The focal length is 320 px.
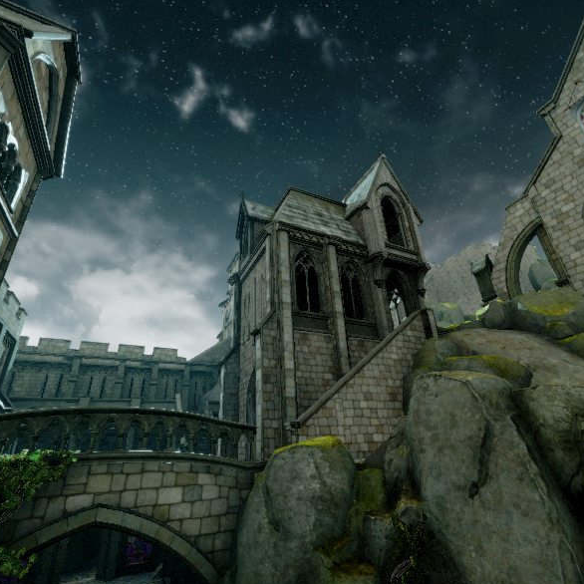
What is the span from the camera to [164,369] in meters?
30.1

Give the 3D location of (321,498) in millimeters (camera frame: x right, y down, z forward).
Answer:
(736, 5139, 7756)

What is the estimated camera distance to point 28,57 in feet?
36.6

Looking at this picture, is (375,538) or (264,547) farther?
(264,547)

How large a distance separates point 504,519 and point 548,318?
13927 millimetres

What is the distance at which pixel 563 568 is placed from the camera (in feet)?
16.9

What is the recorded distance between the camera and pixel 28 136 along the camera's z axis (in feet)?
43.6

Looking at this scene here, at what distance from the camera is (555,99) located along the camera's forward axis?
68.7 ft

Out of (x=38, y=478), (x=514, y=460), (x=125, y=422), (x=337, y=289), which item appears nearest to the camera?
(x=514, y=460)

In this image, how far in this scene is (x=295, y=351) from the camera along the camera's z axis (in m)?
15.9

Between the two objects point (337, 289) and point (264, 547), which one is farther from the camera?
point (337, 289)

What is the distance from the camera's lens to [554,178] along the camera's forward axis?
798 inches

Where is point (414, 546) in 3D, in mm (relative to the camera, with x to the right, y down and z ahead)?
(2549, 5311, 6490)

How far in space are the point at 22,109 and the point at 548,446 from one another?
63.0 ft

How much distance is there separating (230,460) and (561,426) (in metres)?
8.42

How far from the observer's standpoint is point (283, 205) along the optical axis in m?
21.4

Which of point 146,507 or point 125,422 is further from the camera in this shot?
point 125,422

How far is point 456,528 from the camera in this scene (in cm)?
635

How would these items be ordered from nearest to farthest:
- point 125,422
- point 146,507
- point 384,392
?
point 146,507 → point 125,422 → point 384,392

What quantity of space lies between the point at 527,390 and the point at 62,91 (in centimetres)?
2144

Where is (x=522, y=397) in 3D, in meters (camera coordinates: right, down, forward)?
(4.96, 2.26, 6.80)

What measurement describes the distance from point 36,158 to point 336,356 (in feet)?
54.8

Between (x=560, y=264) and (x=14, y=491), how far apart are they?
86.7 ft
